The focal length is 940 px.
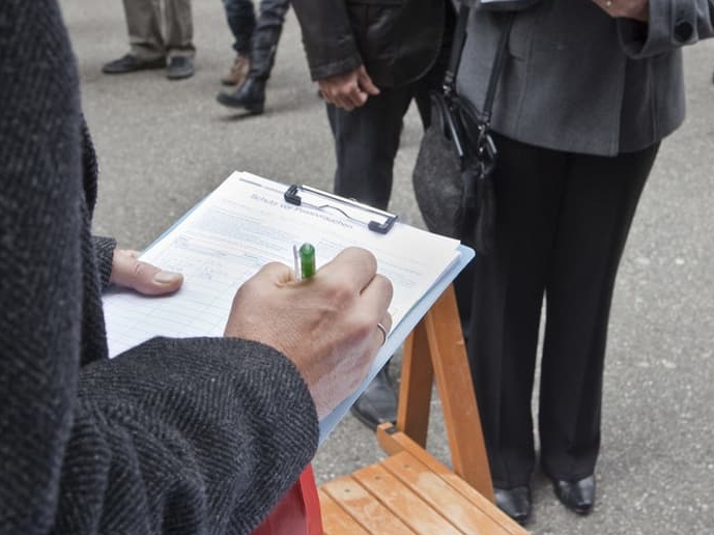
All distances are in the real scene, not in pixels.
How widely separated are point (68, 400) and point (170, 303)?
1.80 feet

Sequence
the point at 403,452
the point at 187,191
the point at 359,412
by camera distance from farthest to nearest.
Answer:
the point at 187,191 → the point at 359,412 → the point at 403,452

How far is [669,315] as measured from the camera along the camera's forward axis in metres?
2.97

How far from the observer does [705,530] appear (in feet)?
7.13

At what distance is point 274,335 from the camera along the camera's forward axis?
0.84 m

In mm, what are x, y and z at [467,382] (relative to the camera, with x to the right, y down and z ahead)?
(181, 186, 1543)

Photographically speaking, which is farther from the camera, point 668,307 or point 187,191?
point 187,191

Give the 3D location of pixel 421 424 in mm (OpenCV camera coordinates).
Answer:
(120, 292, 1766)

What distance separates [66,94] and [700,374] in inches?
97.3

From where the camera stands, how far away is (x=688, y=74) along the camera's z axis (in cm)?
515

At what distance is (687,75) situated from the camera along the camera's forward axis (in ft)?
16.9

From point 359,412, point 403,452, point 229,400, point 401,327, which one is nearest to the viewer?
point 229,400

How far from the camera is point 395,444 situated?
1.74 meters

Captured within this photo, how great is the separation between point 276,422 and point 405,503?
895 mm

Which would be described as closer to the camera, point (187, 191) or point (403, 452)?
point (403, 452)

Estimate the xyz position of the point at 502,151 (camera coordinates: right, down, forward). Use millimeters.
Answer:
(284, -226, 1834)

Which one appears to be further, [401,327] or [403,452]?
[403,452]

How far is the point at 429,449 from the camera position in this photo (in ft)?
7.96

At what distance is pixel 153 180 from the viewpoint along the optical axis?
4020 mm

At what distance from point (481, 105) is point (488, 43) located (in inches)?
4.7

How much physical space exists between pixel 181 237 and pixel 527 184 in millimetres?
843

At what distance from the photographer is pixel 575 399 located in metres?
2.13

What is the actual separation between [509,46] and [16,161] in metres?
1.38
